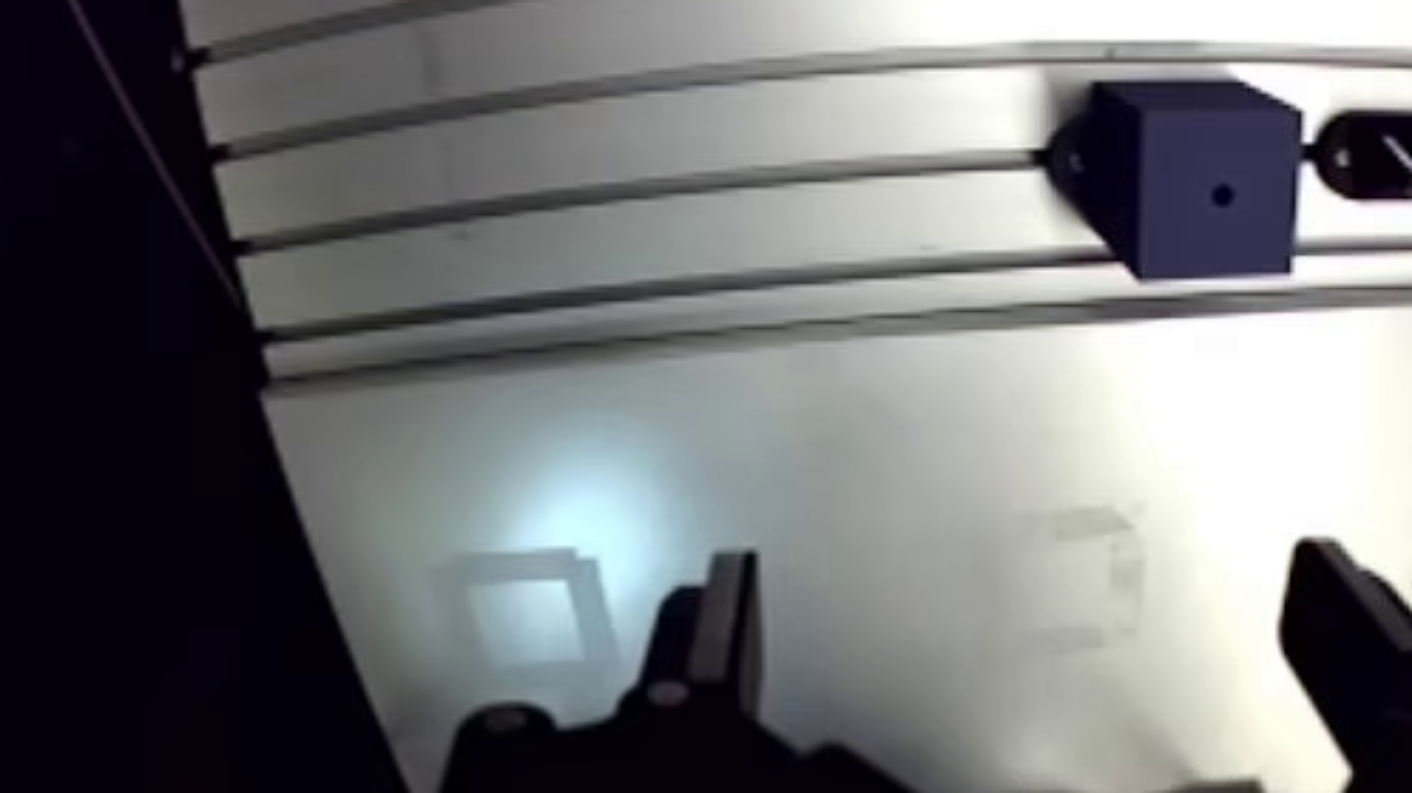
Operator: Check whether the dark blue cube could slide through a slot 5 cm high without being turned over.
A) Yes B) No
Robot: B
